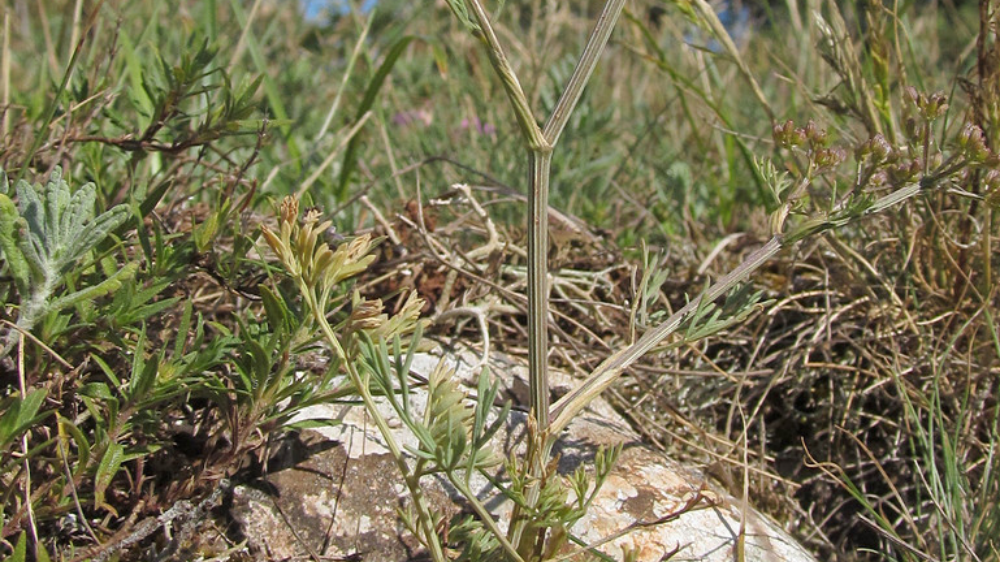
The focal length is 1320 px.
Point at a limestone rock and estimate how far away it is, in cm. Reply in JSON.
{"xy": [623, 517], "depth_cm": 33.1}
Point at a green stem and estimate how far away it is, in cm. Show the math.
Position in the image: (541, 285)
Endpoints: (533, 440), (548, 141)
Apparent size = sqrt((548 - 533)**2 + (440 - 141)**2) = 299 px
Real size ~ 6.0 cm
Distance from the camera = focal length * real size / apparent size = 1320 * 6.0 / 299 = 26.5 cm
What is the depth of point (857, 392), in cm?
38.3
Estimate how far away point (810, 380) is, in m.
0.399
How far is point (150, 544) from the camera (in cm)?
29.5
